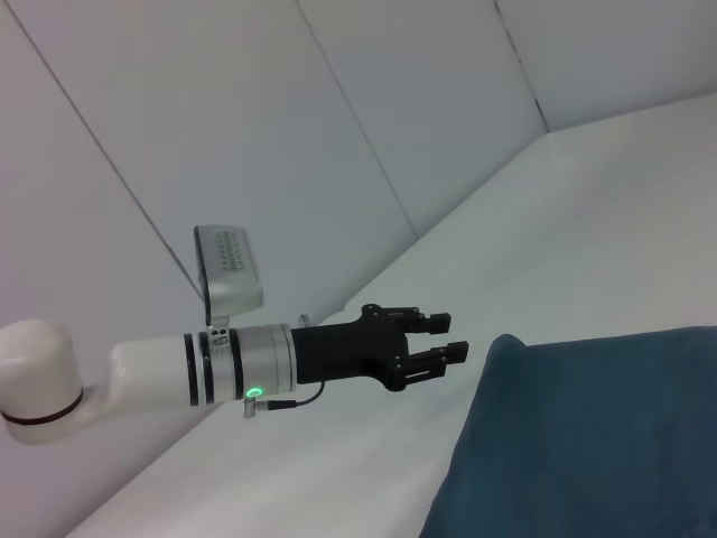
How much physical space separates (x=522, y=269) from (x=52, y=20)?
0.664 meters

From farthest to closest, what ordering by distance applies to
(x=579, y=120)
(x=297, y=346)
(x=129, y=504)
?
(x=579, y=120)
(x=129, y=504)
(x=297, y=346)

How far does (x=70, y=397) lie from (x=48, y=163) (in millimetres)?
440

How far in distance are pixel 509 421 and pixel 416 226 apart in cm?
63.4

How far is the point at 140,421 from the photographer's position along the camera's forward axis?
934 mm

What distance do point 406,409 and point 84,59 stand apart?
597 mm

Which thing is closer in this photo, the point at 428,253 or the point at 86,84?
the point at 86,84

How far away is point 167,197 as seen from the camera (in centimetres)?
94.7

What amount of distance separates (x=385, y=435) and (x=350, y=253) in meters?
0.479

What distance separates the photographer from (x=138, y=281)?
0.934 m

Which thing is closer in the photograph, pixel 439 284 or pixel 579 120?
pixel 439 284

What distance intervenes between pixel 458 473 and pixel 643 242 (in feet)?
1.204

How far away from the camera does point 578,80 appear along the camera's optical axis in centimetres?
122.9

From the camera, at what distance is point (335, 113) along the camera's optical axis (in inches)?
42.83

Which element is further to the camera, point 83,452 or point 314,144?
point 314,144

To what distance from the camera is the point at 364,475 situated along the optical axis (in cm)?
64.9

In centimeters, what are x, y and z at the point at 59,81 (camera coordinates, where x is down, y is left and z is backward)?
(-23.8, 38.2, -85.8)

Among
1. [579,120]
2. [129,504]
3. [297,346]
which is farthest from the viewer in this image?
[579,120]

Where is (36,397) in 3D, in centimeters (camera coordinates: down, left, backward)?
(9.3, 24.4, -50.9)

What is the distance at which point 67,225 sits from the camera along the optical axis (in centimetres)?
87.7

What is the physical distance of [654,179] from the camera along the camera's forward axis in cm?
90.2

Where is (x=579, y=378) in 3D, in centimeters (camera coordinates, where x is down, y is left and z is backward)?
(9.5, -18.9, -60.4)

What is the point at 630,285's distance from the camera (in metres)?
0.703
